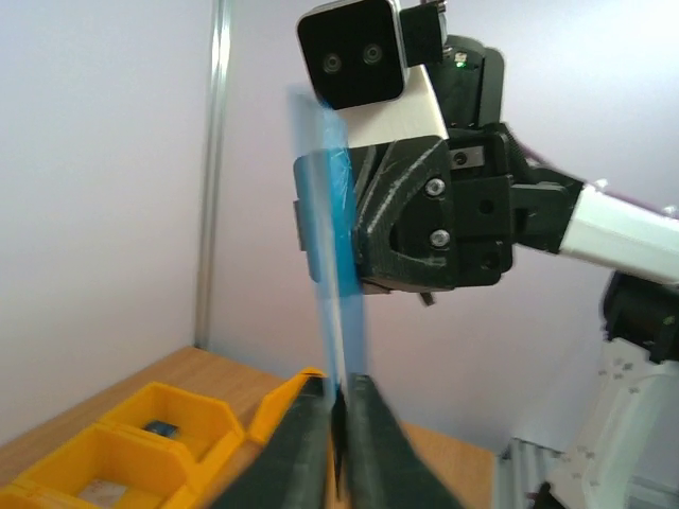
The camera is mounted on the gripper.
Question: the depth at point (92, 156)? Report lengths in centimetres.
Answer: The camera is 65.9 centimetres from point (92, 156).

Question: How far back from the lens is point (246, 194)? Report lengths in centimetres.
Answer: Roughly 90.7 centimetres from the viewpoint.

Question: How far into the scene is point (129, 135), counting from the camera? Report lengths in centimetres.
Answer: 71.5 centimetres or so.

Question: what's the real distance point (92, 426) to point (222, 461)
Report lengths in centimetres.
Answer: Roughly 18.7 centimetres in a straight line.

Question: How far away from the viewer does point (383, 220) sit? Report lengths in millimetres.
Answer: It's roughly 131 millimetres from the lens.

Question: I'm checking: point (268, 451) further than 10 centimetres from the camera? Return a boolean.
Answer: False

